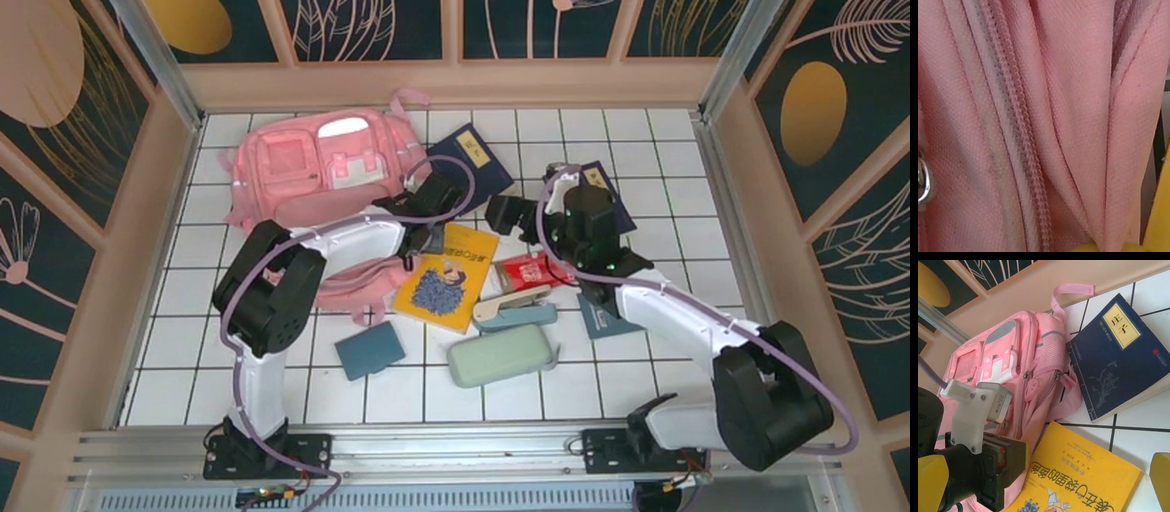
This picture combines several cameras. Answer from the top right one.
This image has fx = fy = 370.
The camera sees the point at <1091, 186> at a depth of 0.08 m.
Relative to the camera, the point at <1009, 140> sits at a depth of 0.09 m.
The point at <940, 124> appears at a camera distance of 0.09 m.
As far as I can tell, the point at <1108, 22> is 0.08 m from the camera.
The point at <1076, 148> lies at roughly 0.09 m from the camera.
The point at <1125, 215> sits 0.08 m from the camera.
The 3D distance between the point at <1076, 148> and the point at <1108, 22> comes to 0.03 m.
From the lens, the point at <1064, 48> is about 0.09 m away.
